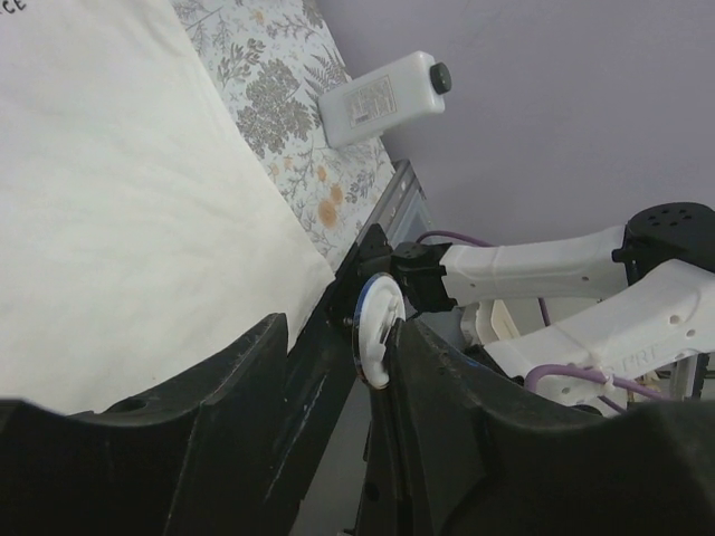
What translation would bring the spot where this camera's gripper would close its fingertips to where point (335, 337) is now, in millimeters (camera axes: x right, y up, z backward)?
(-16, -68, -427)

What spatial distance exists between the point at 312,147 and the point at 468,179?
34.2 centimetres

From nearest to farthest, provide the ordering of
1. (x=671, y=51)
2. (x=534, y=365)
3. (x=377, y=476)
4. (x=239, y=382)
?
(x=239, y=382), (x=377, y=476), (x=534, y=365), (x=671, y=51)

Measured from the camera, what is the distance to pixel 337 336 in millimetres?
579

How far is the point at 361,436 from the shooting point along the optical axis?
59.4 centimetres

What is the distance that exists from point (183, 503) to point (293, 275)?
0.457m

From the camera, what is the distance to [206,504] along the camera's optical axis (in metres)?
0.067

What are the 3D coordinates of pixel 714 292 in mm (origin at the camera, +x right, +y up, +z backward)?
(266, -14, -315)

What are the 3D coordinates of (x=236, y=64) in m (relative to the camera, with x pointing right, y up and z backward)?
(-0.127, 0.236, -0.493)

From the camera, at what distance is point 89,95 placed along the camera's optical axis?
0.348m

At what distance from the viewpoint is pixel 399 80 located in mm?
539

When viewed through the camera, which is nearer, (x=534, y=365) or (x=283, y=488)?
(x=534, y=365)

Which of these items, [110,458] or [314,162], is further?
[314,162]

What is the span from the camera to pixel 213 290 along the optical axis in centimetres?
42.4

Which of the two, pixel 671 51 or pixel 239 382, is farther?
pixel 671 51

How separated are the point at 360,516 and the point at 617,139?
697 millimetres

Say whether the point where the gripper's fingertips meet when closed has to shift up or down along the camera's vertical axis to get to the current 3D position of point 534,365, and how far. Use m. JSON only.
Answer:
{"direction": "down", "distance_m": 0.051}

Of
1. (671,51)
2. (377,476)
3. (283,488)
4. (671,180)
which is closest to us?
(377,476)

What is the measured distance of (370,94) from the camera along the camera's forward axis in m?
0.566

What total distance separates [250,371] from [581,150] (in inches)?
29.64

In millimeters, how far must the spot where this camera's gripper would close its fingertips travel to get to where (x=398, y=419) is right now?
52

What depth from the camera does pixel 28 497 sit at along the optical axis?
1.35 inches

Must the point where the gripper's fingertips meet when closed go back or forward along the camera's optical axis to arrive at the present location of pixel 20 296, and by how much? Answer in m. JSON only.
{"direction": "forward", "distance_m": 0.143}

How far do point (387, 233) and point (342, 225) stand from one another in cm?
12.6

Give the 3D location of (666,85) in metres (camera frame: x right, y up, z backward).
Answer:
(0.438, 0.257, -0.596)

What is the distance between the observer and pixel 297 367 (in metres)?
0.509
